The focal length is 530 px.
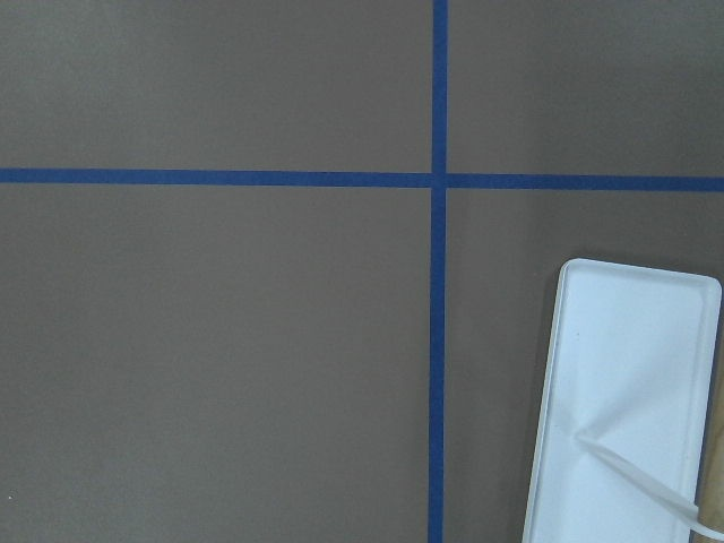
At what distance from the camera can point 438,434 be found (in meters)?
0.35

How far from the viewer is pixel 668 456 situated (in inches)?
13.71

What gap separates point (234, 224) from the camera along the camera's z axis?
35.6cm

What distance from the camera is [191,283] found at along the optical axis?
14.00 inches

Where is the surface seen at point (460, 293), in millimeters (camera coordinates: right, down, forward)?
(66, 13, 355)

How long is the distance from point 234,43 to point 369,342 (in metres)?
0.22

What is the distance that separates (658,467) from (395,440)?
17.5 centimetres

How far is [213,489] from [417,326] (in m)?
0.18

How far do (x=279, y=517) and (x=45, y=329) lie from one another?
203mm

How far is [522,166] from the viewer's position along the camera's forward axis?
355 mm

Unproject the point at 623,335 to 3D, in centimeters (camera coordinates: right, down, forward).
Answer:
(17.4, 4.1, 35.0)

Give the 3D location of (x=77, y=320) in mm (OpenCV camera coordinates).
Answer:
(-193, 31, 356)

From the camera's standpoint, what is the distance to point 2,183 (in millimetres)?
357

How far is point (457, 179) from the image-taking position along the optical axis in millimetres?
356

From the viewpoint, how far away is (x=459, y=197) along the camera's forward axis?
35.5 centimetres

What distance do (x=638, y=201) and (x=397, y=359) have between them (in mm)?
194

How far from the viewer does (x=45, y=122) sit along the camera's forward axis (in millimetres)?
357

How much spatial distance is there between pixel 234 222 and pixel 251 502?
189mm
